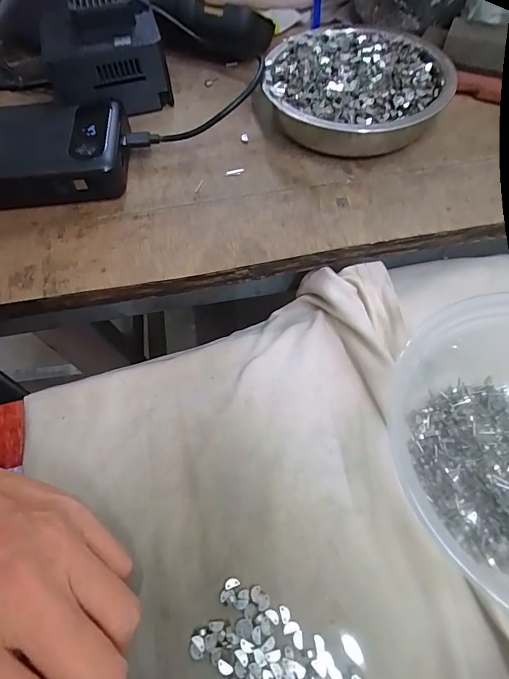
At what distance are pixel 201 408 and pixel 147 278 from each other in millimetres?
77

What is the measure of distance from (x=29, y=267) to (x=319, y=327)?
0.171 m

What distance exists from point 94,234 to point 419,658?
0.864 feet

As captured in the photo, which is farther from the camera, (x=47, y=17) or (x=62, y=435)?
(x=47, y=17)

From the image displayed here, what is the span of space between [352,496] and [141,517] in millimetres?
101

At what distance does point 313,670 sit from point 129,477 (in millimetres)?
114

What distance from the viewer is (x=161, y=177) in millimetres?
269

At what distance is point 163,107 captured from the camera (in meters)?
0.299

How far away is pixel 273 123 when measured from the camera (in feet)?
0.932

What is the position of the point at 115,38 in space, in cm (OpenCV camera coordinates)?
(-8.7, -18.9, 26.3)

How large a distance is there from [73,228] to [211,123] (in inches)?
4.24

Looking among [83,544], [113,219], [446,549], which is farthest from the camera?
[113,219]

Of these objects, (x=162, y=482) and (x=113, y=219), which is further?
(x=113, y=219)

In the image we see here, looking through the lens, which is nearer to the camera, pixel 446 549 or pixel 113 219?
pixel 446 549

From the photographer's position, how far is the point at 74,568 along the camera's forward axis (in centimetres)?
15.1

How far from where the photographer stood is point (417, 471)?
0.205m

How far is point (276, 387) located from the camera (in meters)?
0.224

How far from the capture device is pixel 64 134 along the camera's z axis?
253 millimetres

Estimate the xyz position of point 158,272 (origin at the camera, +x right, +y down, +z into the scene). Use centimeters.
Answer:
(-5.3, -3.7, 23.2)

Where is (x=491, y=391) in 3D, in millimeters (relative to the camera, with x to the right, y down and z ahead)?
(124, 27, 219)

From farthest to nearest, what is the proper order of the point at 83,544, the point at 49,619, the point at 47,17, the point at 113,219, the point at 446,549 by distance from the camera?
the point at 47,17 > the point at 113,219 > the point at 446,549 > the point at 83,544 > the point at 49,619

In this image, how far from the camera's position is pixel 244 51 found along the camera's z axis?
31.1cm

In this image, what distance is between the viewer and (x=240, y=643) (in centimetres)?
17.1
